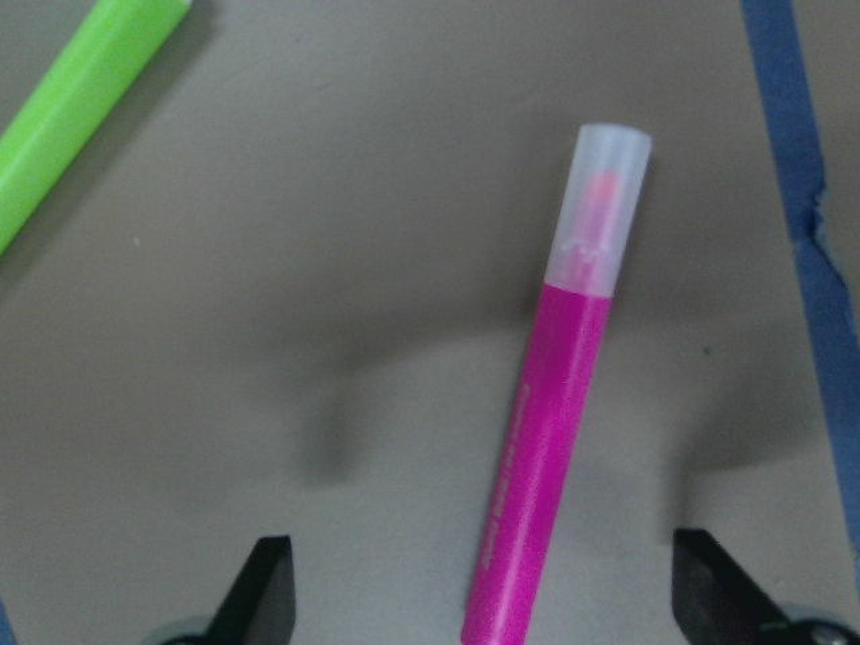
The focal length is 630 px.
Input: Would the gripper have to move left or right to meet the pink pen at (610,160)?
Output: right
